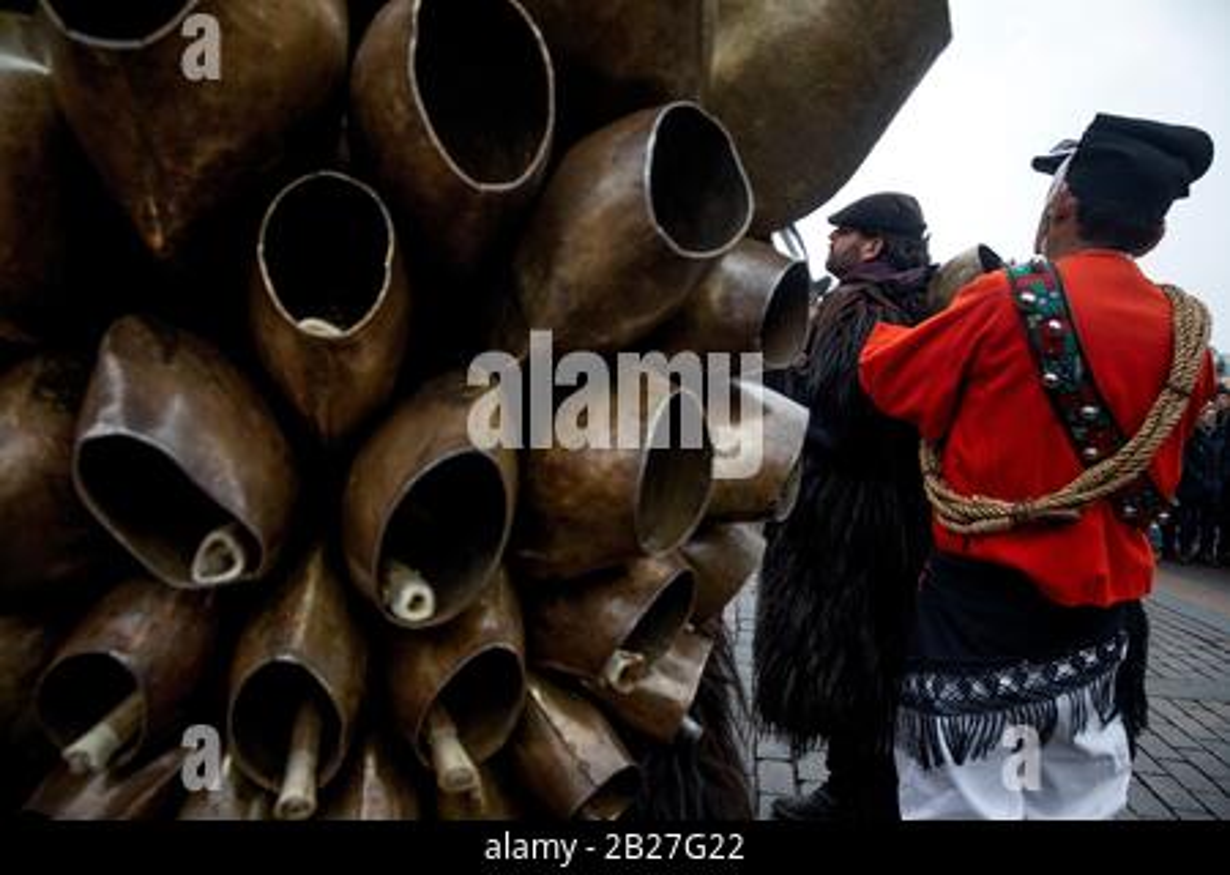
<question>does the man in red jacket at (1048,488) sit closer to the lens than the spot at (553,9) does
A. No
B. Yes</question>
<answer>A</answer>
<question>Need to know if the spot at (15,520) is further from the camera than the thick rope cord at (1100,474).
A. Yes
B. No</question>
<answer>B</answer>
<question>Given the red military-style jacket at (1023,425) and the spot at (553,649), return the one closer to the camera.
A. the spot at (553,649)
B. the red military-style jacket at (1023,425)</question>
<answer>A</answer>
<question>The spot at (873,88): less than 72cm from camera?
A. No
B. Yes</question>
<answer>A</answer>
